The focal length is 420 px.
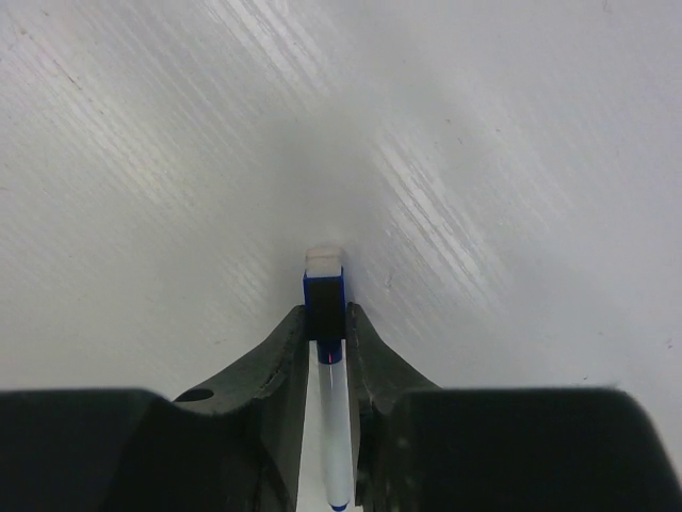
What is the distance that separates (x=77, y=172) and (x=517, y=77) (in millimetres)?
144

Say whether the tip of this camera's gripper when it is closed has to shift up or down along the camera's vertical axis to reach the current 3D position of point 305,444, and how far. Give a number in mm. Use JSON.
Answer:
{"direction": "down", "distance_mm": 57}

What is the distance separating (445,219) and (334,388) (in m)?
0.074

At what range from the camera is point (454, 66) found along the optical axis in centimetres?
12.7

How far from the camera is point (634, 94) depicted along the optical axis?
0.426 ft

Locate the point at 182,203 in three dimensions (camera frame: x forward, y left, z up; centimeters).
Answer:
(14.0, 5.4, 1.9)

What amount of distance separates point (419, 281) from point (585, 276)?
0.195ft

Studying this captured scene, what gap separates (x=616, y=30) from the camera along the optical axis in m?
0.124

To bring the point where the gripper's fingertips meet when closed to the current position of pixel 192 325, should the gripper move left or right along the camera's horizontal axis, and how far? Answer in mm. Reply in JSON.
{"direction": "left", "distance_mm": 50}

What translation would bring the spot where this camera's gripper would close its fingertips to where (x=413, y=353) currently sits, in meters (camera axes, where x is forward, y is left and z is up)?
(0.009, -0.032, -0.016)

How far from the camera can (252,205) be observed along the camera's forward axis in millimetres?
141

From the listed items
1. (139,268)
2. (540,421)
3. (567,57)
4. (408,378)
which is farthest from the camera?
(139,268)

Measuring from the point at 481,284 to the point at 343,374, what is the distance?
0.060 m

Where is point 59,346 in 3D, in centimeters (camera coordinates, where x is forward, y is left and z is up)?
(15.7, 10.7, -3.3)

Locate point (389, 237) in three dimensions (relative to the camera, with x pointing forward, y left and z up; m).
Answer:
(0.144, -0.016, 0.007)

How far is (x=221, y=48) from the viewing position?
0.126 metres

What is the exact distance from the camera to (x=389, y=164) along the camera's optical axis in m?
0.137

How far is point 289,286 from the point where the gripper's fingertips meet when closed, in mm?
17

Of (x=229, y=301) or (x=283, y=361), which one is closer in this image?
(x=283, y=361)

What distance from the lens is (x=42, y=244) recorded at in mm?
145

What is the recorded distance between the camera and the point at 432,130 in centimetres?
13.3

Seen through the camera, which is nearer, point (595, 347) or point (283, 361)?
point (283, 361)

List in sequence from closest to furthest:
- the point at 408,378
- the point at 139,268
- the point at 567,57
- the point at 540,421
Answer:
the point at 540,421, the point at 408,378, the point at 567,57, the point at 139,268

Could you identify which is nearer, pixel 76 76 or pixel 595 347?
pixel 76 76

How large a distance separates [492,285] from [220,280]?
97 millimetres

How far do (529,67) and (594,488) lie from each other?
5.07 inches

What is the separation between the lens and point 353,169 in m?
0.137
